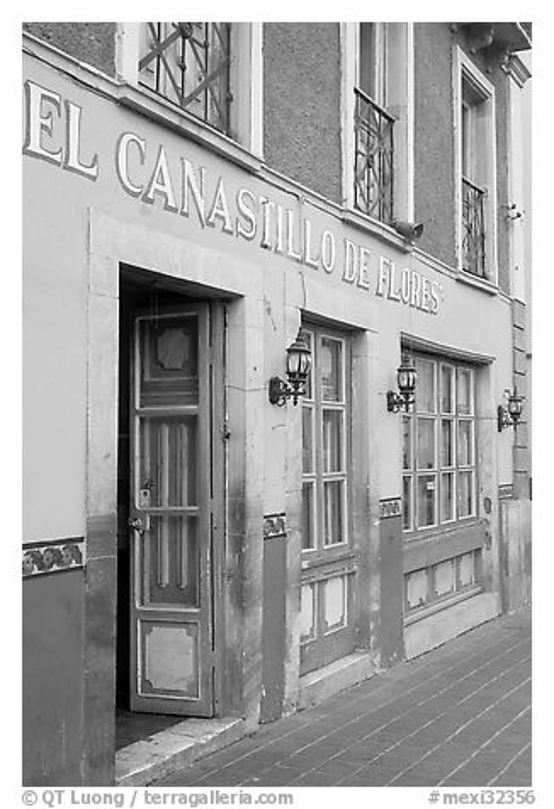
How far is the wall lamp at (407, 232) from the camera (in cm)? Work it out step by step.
Opposite edges: (391, 225), (423, 229)
Real size ≈ 27.4 cm
Size in the image = √((423 - 391)² + (229 - 225)²) = 32 px
Focal length ≈ 990 px
Distance from the camera = focal length × real size / size in the image = 990 × 27.4 / 32 = 847.7 cm
